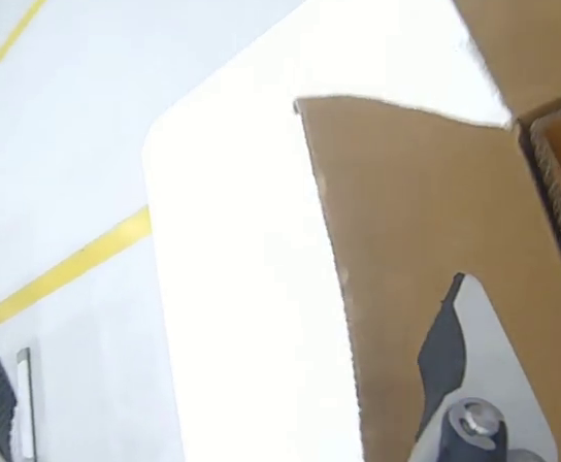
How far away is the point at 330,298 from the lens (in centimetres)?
45.9

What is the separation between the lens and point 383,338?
0.492ft

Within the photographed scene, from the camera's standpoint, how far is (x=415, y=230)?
17.3 cm

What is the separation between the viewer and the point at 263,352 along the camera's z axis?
0.491 meters

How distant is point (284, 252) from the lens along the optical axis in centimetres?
49.5

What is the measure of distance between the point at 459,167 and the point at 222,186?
0.383 meters

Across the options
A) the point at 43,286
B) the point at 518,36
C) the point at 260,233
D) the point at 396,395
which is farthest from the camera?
the point at 43,286

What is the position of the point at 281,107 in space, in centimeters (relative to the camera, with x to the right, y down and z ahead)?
(0.0, -12.8, 52.6)

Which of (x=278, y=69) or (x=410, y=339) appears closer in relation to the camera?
(x=410, y=339)

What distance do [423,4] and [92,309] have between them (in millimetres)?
1468

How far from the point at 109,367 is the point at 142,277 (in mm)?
321

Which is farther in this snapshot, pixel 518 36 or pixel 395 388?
pixel 518 36

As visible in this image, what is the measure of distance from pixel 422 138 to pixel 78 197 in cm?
177.0

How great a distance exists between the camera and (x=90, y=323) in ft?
5.277

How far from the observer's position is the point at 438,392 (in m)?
0.102

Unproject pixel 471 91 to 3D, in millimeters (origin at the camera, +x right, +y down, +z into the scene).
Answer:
(150, -110, 418)

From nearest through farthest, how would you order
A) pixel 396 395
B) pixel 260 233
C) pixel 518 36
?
pixel 396 395, pixel 518 36, pixel 260 233

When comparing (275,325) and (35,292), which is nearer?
(275,325)

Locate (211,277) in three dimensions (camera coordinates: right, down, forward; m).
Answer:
(-0.076, 0.052, 0.544)

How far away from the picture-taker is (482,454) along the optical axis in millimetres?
81

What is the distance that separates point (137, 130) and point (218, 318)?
4.110ft

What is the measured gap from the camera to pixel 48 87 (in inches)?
79.64

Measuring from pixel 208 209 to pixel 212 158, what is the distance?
0.061 m
